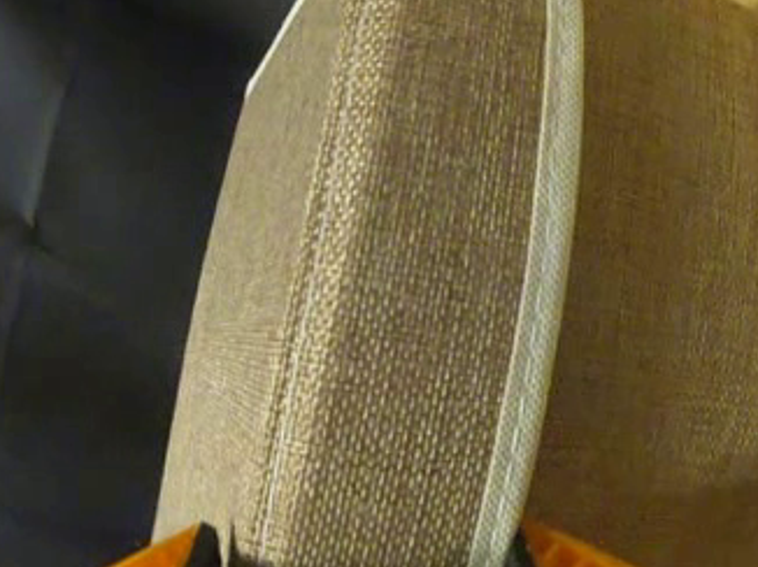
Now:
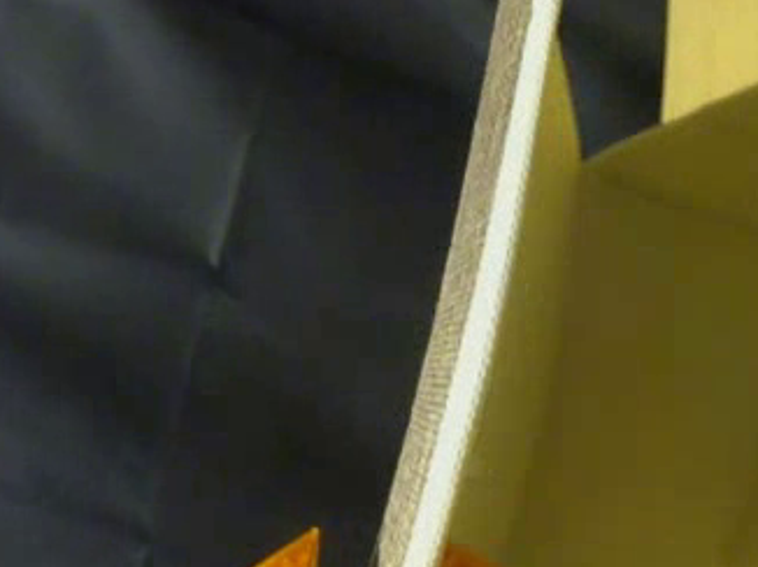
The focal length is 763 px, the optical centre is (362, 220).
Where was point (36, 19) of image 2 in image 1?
out of view
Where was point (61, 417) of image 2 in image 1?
out of view
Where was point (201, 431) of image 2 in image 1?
[19, 390]
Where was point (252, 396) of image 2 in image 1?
[66, 354]
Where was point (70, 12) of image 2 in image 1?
out of view
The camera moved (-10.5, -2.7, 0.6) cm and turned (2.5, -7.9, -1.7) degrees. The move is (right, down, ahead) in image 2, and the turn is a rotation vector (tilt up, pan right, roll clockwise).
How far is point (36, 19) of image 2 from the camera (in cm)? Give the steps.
Match in image 1: out of view, so can't triangulate
Depth by eye: about 96.7 cm
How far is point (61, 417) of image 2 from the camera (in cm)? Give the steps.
Match in image 1: out of view, so can't triangulate
Depth by eye: about 82.7 cm
